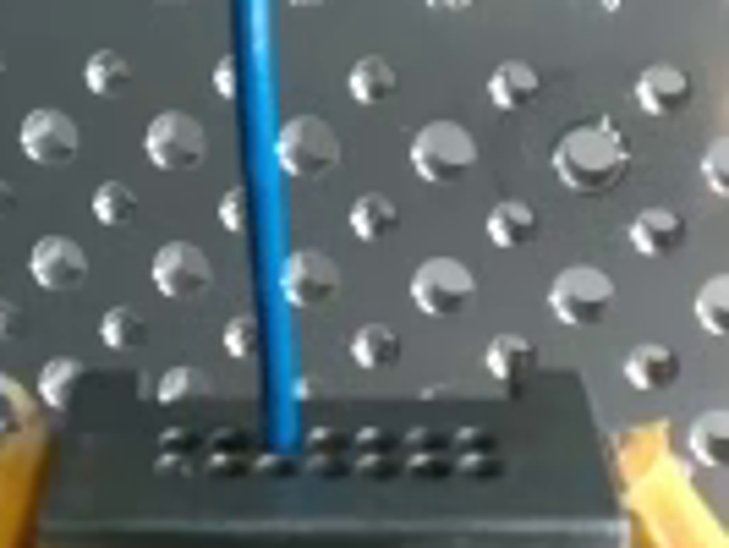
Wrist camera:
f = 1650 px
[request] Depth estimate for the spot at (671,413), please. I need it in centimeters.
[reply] Looks like 23.8 centimeters.
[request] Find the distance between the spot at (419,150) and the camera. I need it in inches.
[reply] About 9.2 inches.
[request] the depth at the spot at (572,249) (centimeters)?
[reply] I'd say 23.3 centimeters.
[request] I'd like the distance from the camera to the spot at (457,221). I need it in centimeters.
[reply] Roughly 23.6 centimeters.
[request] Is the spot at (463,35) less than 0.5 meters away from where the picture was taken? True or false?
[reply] true
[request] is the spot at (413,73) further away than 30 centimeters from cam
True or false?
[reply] false
